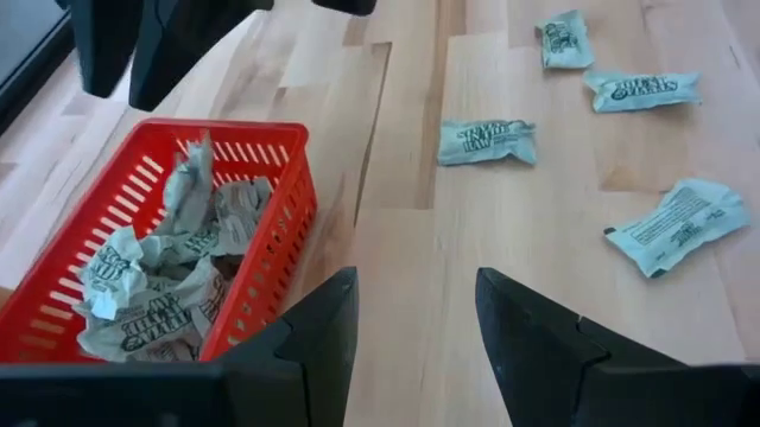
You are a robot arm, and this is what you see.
remaining stroke from fingertips to the pale green paper sachet seen at (701, 212): 71 mm
Tool tip up/down in camera frame to the red basket seen at (259, 148): up
the red basket seen at (259, 148) lateral side relative to the gripper: left
the pale green paper sachet seen at (701, 212) horizontal offset from tool tip: right 137 mm
remaining gripper advance to the red basket seen at (259, 148): 112 mm
